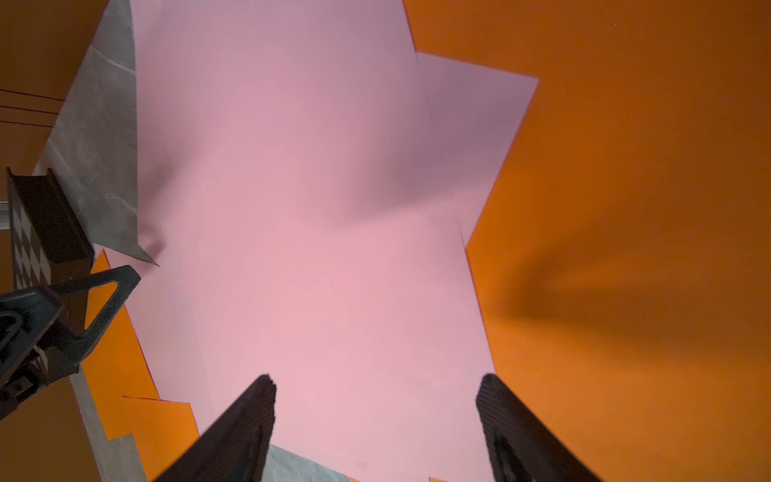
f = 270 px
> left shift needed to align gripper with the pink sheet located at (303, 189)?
yes
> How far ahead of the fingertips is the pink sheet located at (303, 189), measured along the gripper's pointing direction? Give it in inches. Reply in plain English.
It's 3.7 inches.
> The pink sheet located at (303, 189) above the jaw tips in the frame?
Yes.
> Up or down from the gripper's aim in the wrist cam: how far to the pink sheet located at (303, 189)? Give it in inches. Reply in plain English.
Jog 1.5 inches up.
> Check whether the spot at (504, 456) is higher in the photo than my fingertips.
No.
